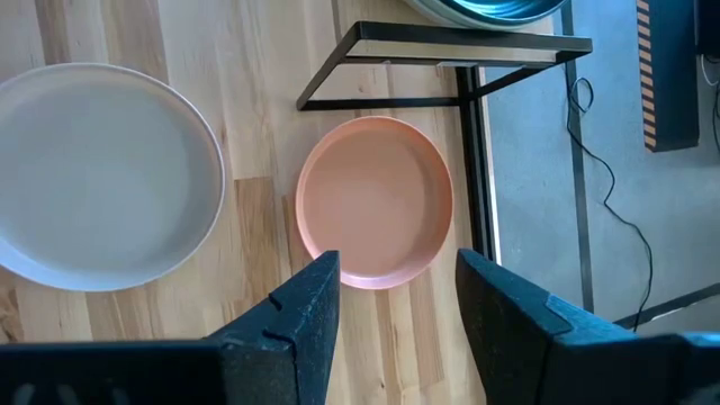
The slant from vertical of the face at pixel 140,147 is 89 deg.
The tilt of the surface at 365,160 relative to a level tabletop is 1 deg.
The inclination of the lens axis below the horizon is 68 deg.
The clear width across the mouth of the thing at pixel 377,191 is 174 mm.
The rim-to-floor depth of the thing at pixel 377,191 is 17 mm.
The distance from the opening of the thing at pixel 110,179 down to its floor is 14 mm.
